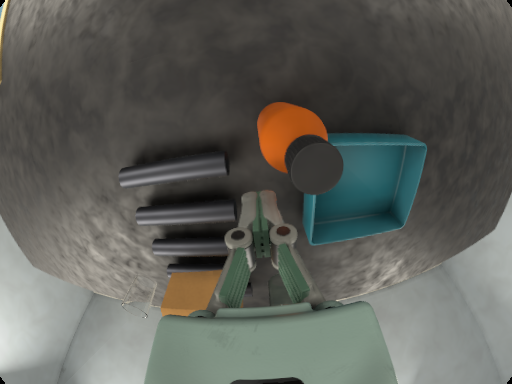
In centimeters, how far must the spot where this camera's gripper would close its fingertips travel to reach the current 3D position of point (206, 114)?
15.4

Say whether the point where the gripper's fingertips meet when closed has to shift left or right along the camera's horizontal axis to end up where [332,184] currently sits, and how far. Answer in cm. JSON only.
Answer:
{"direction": "right", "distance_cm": 3.8}

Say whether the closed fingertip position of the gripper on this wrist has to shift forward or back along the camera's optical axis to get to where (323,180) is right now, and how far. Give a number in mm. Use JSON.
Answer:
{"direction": "back", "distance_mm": 39}

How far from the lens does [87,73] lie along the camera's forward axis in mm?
167

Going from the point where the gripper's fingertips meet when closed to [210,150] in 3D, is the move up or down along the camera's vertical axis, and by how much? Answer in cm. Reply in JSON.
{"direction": "up", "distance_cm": 7.1}

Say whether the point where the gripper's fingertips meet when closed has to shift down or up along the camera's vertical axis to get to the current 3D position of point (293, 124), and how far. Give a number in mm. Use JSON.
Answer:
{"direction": "up", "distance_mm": 62}

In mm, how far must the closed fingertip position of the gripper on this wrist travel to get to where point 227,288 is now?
69

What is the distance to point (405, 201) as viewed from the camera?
9.69 inches

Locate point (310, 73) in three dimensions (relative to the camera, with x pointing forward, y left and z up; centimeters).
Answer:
(19.3, -6.6, 14.4)

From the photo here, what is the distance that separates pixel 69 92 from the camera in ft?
0.57

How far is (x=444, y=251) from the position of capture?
399 millimetres

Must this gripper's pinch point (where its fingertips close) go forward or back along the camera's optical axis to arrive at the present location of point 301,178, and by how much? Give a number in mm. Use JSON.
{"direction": "back", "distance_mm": 40}

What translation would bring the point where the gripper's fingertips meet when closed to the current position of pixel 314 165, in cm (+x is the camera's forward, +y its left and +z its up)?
(-4.3, -2.6, 3.0)

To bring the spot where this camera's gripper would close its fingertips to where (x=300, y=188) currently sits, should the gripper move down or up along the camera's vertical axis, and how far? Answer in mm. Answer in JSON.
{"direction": "up", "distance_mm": 18}

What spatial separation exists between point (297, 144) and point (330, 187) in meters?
0.03

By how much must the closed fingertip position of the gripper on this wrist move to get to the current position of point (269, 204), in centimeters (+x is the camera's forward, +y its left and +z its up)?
(-1.2, -0.6, 0.8)

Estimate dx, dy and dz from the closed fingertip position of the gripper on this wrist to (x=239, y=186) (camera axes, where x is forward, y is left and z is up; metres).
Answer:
(0.133, 0.026, 0.024)

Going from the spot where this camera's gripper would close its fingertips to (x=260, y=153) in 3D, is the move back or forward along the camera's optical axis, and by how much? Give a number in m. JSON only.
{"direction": "forward", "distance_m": 0.109}

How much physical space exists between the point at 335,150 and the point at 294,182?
0.03 metres

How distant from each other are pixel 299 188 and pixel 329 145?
27 mm
